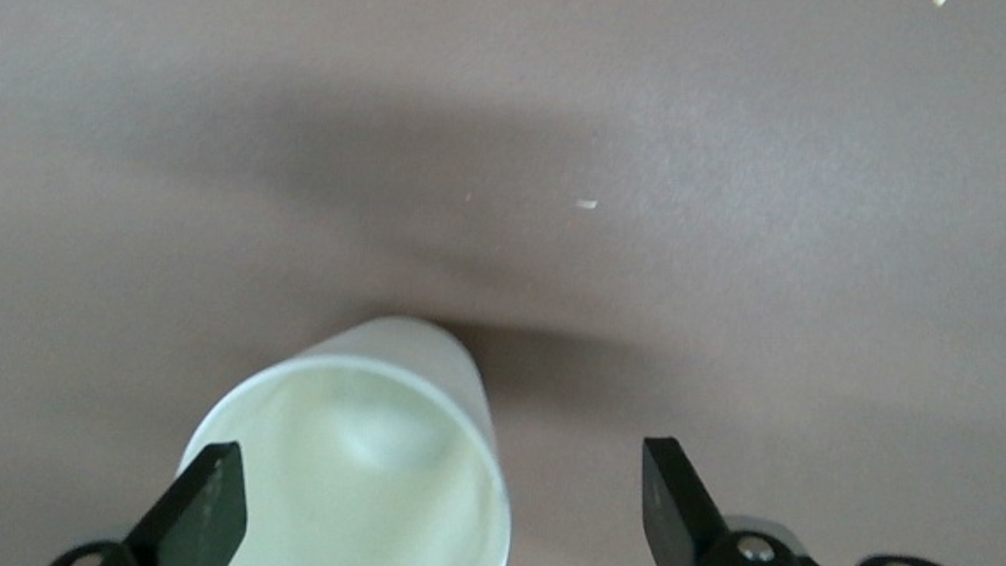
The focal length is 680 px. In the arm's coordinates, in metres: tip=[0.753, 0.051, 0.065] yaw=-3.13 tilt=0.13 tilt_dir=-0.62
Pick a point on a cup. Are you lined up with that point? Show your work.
Cup: at (376, 493)
Going straight down, the gripper lands at: (466, 392)
Error right in the image ≈ -0.030 m
Error up in the image ≈ -0.035 m
Image right, in the arm's axes = (cos(yaw), sin(yaw)) = (cos(-3.13), sin(-3.13)) = (-1.000, -0.012)
Image up, in the arm's axes = (-sin(yaw), cos(yaw)) = (0.012, -1.000)
Move = error right · image right + error up · image up = -0.030 · (-1.000, -0.012) + (-0.035) · (0.012, -1.000) = (0.030, 0.035) m
Goal = tip + move = (0.753, 0.051) + (0.030, 0.035) = (0.783, 0.086) m
Distance to move = √(0.030² + 0.035²) = 0.046 m
Lined up (within 0.02 m)? 0.046 ≥ 0.02, so no
